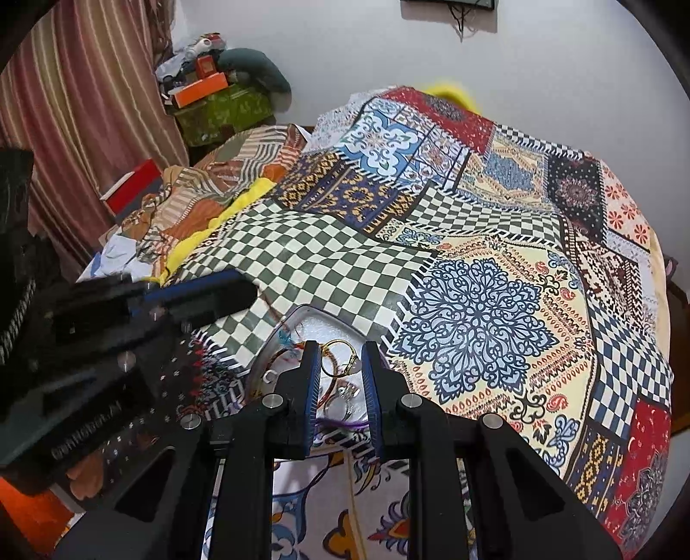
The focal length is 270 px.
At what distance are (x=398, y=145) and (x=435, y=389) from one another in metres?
0.376

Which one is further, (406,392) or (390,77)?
(390,77)

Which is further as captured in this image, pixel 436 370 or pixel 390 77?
pixel 390 77

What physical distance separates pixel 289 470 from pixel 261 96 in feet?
5.520

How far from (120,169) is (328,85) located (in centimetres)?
129.8

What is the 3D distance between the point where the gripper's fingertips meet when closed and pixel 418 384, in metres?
0.083

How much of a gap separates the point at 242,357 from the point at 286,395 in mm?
150

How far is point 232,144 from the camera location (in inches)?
35.18

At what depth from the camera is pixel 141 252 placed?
1.837 ft

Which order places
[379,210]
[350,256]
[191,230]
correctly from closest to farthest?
[350,256], [379,210], [191,230]

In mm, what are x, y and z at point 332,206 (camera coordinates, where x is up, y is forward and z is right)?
(100, 331, -4)

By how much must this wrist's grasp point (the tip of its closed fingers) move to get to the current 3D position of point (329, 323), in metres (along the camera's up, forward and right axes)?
(0.008, 0.064, -0.006)

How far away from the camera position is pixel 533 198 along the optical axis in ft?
1.079

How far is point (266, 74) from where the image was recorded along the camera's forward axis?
1.070 metres

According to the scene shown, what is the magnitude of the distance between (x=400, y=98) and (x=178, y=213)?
0.641 meters

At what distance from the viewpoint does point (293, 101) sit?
1.294 metres

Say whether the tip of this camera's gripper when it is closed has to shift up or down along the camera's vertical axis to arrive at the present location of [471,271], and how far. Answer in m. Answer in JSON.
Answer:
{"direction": "up", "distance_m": 0.049}

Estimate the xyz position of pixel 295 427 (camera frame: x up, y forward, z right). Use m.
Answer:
(-0.042, 0.070, -0.012)

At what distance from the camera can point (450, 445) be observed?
5.6 cm

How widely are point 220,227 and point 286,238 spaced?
162 mm

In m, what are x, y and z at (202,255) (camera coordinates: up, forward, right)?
(0.036, 0.302, -0.166)

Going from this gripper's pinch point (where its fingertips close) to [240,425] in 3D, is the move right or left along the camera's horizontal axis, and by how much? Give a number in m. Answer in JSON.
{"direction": "left", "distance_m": 0.028}

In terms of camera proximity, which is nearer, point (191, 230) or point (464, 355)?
point (464, 355)

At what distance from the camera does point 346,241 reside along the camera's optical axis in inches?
11.15

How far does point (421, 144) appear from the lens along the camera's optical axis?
0.383m

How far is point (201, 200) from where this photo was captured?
0.664m

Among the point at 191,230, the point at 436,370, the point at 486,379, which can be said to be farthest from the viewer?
the point at 191,230
